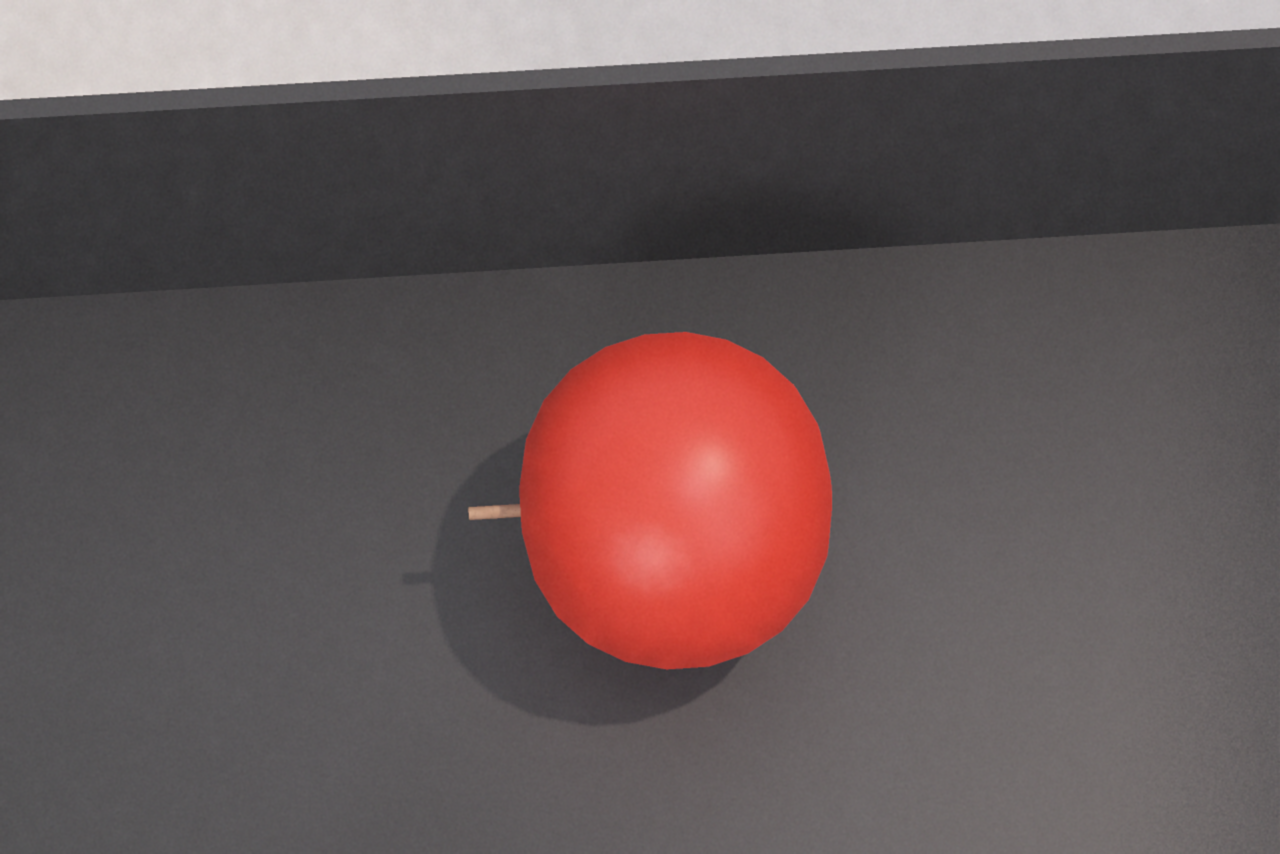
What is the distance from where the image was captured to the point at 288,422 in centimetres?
43.4

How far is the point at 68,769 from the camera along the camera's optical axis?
0.403 metres

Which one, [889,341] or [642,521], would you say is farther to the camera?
[889,341]

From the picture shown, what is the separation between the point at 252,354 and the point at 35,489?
2.14 inches

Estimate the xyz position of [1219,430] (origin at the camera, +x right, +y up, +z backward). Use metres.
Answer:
(0.126, -0.001, -0.435)

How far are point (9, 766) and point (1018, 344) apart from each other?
0.231 metres

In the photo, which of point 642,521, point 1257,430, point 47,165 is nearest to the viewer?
point 642,521

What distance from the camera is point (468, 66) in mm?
1567

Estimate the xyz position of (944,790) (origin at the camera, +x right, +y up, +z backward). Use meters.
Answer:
(0.061, -0.073, -0.402)

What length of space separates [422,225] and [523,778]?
119mm

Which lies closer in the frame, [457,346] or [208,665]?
[208,665]

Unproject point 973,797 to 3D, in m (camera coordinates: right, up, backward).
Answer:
(0.067, -0.074, -0.402)

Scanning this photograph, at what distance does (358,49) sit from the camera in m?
1.573

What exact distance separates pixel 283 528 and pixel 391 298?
2.30 inches

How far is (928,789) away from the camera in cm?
40.3

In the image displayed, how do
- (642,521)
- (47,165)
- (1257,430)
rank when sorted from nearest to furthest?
(642,521), (47,165), (1257,430)

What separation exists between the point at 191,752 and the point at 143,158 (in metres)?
0.120

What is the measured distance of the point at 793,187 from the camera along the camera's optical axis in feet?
1.394

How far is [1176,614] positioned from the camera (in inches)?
16.44

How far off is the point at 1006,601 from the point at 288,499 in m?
0.153

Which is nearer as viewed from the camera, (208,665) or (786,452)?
(786,452)

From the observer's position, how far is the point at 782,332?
0.444 metres

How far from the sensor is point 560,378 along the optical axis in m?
0.439
